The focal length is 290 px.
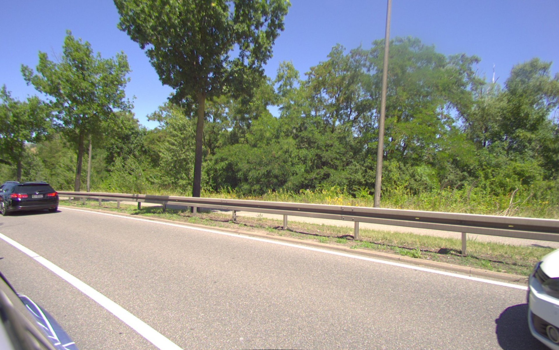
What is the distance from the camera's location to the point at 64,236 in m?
7.53

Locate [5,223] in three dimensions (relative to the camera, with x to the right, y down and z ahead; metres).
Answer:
(-9.33, 1.68, 10.05)

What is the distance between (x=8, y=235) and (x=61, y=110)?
11884 millimetres

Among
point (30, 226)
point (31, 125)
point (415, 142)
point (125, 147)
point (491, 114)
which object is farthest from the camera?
point (125, 147)

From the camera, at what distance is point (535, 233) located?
4.15 meters

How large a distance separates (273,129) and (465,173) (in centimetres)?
1341

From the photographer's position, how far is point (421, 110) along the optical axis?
1866 centimetres

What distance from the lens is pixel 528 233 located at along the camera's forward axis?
4.19 m

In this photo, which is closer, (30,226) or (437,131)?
(30,226)

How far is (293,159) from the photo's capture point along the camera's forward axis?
20808mm

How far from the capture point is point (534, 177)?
12260 millimetres

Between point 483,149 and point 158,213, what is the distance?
2263cm

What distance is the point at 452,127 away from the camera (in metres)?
19.1

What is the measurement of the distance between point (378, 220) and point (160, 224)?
6.78 metres

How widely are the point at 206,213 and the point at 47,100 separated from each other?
1319 cm

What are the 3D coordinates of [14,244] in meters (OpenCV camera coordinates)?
(-5.96, 1.56, 6.65)

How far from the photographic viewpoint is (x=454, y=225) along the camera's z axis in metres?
4.81

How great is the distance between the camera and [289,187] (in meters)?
19.5

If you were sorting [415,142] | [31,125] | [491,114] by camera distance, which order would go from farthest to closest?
[31,125] → [491,114] → [415,142]

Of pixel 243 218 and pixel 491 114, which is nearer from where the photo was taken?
pixel 243 218

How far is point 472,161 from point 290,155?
11.5m

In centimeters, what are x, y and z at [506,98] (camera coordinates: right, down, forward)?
(1658, -525, 2084)

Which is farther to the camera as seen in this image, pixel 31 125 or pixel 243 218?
pixel 31 125
